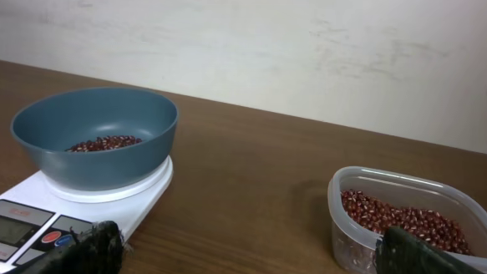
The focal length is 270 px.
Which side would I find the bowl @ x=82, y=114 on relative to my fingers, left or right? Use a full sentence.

To line up with the bowl @ x=82, y=114, the gripper must shift left.

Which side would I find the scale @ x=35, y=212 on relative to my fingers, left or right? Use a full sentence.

To line up with the scale @ x=35, y=212, the gripper must shift left.

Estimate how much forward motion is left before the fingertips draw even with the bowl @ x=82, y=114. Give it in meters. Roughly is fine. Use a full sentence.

Counting only the direction the gripper points, the bowl @ x=82, y=114 is ahead of the jaw tips by 0.27 m.

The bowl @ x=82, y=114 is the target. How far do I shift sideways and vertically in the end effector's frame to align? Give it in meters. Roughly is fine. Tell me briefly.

Move 0.23 m left and 0.05 m down.

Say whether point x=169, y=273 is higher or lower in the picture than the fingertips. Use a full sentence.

In the picture, point x=169, y=273 appears lower than the fingertips.

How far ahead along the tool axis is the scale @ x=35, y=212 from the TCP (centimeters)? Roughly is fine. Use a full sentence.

The along-axis distance from the fingertips to the scale @ x=35, y=212 works out to 15 cm.

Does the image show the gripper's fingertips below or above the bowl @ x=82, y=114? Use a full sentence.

In the image, the gripper's fingertips are below the bowl @ x=82, y=114.

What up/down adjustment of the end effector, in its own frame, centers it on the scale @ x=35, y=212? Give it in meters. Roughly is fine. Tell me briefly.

It's 0.12 m down in the gripper's frame.

